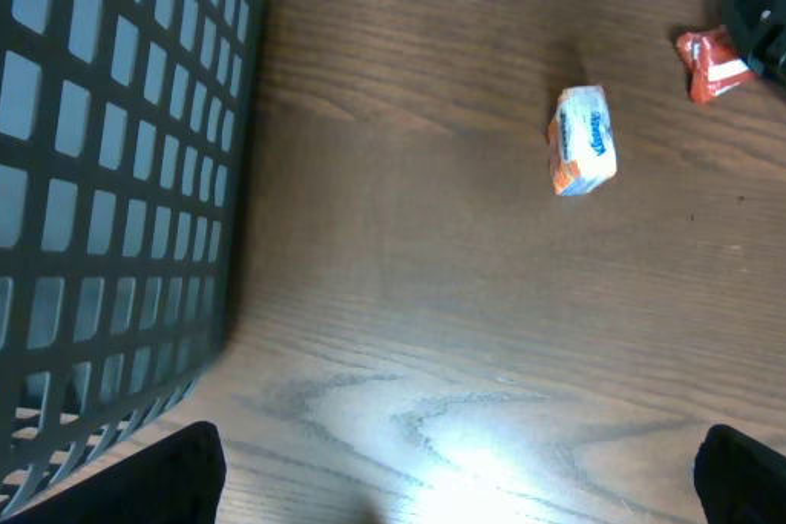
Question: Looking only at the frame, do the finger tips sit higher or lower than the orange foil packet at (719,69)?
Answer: lower

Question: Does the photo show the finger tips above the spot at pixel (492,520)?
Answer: yes

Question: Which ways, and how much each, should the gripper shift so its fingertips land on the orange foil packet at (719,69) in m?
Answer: right by 0.181 m; up by 0.051 m; forward by 0.297 m

